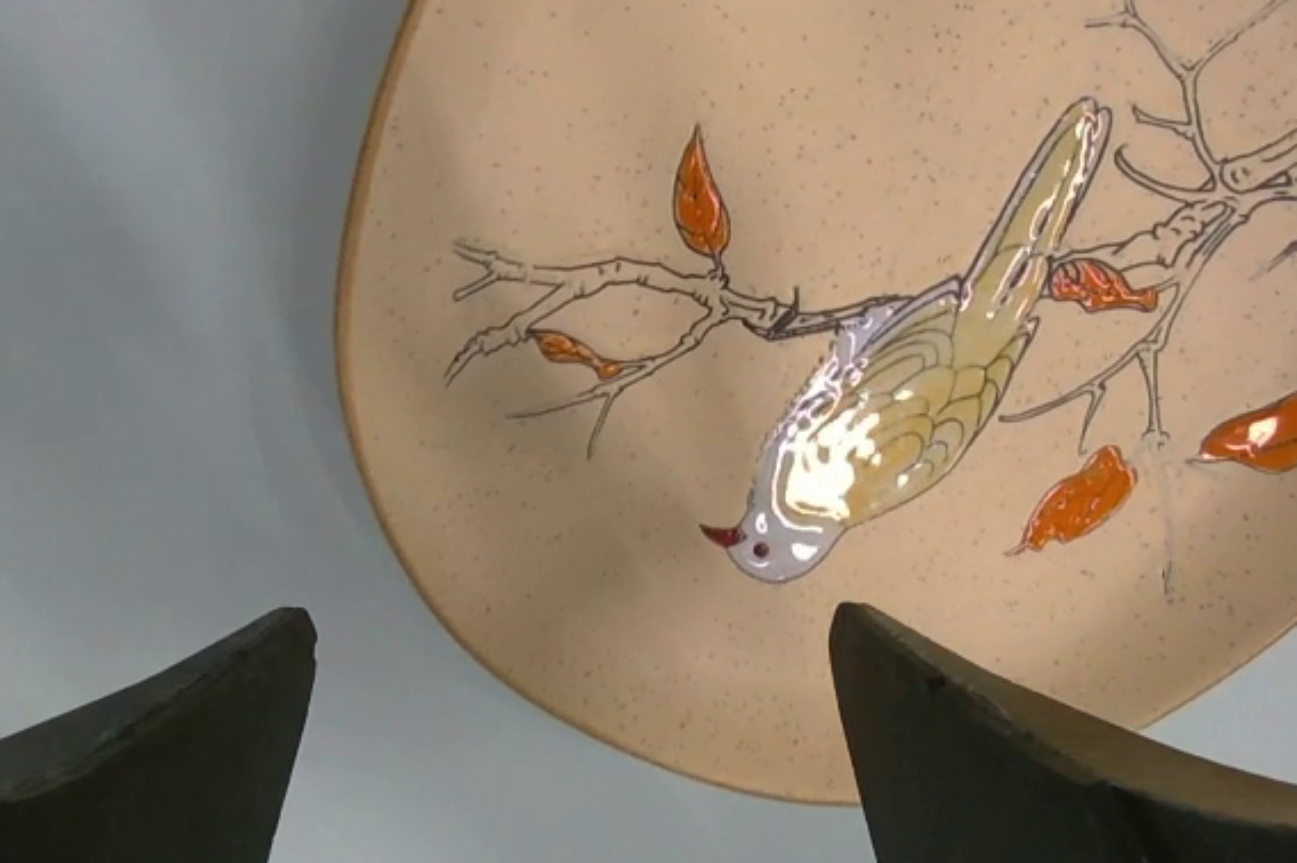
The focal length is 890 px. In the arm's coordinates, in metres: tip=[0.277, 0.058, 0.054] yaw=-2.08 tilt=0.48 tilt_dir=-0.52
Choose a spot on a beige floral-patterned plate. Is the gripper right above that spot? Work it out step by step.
Beige floral-patterned plate: pixel (594, 496)
Spot straight below the gripper: (568, 540)
Offset right in the image ≈ 0.005 m
Offset up in the image ≈ 0.009 m
Image right, in the arm's axes = (cos(yaw), sin(yaw)) = (cos(-2.08), sin(-2.08)) = (-0.487, -0.873)
Image up, in the arm's axes = (-sin(yaw), cos(yaw)) = (0.873, -0.487)
Move = offset right · image right + offset up · image up = 0.005 · (-0.487, -0.873) + 0.009 · (0.873, -0.487) = (0.005, -0.009) m
New position = tip + move = (0.277, 0.058) + (0.005, -0.009) = (0.282, 0.049) m
Distance to move = √(0.005² + (-0.009)²) = 0.010 m
Lined up (within 0.02 m)? 0.010 < 0.02, so yes
